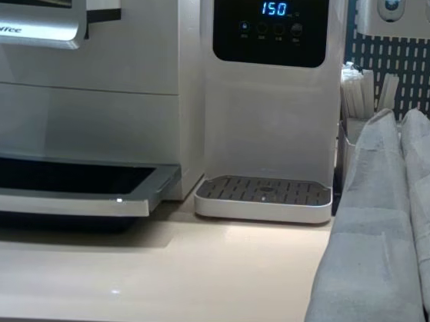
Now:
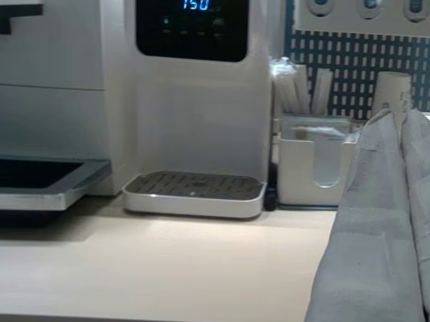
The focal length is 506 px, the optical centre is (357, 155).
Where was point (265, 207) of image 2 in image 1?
[332, 213]
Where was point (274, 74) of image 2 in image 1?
[343, 79]
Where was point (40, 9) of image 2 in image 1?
[119, 14]
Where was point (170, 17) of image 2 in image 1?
[248, 22]
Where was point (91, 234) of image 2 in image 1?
[170, 239]
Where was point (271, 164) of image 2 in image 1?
[335, 169]
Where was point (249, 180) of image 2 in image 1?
[314, 184]
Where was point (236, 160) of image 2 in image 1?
[303, 164]
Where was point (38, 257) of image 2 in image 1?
[125, 264]
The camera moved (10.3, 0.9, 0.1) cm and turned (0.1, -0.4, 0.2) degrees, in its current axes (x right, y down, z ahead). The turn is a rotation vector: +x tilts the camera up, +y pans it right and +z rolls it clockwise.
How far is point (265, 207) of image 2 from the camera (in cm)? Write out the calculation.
Match in image 1: (332, 213)
Lens distortion: small
Corrected for the turn = (332, 213) rotated by (-0.1, 0.4, -0.2) degrees = (336, 214)
Shift in x = 336 - 265 = 71 px
Pixels from centre = 336 - 357 = -21 px
Depth = (focal length * move right - pixels from centre * move ahead) / shift = (506 * 10.3 - (-21) * 0.1) / 71 = (5211.8 - (-2.1)) / 71 = 5213.9 / 71 = 73.4 cm
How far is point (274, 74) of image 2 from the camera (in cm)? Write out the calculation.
Match in image 1: (343, 79)
Lens distortion: small
Corrected for the turn = (343, 79) rotated by (-0.1, 0.4, -0.2) degrees = (346, 80)
Shift in x = 346 - 274 = 72 px
Pixels from centre = 346 - 357 = -11 px
Depth = (focal length * move right - pixels from centre * move ahead) / shift = (506 * 10.3 - (-11) * 0.1) / 72 = (5211.8 - (-1.1)) / 72 = 5212.9 / 72 = 72.4 cm
